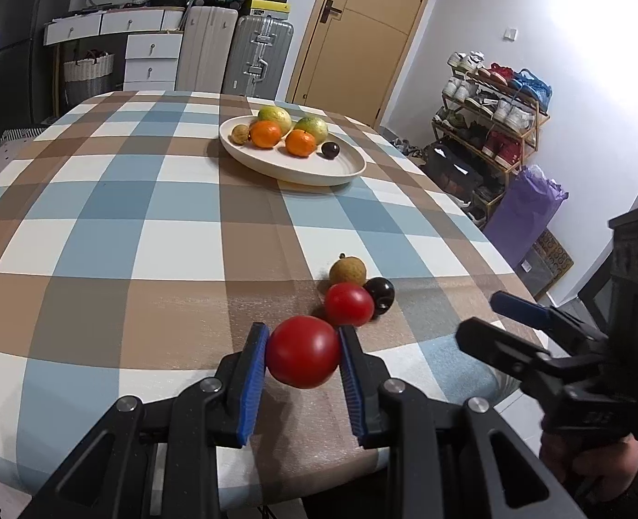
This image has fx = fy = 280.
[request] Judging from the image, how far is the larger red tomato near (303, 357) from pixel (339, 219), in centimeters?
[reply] 20.4 centimeters
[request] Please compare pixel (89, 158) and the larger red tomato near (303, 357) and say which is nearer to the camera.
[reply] the larger red tomato near (303, 357)
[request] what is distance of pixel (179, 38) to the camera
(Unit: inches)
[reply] 44.3 inches
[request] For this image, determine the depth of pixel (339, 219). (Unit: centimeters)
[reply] 28.9 centimeters
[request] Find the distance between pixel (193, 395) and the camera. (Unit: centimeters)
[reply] 6.8 centimeters
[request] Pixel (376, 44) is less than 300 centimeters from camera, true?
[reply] yes
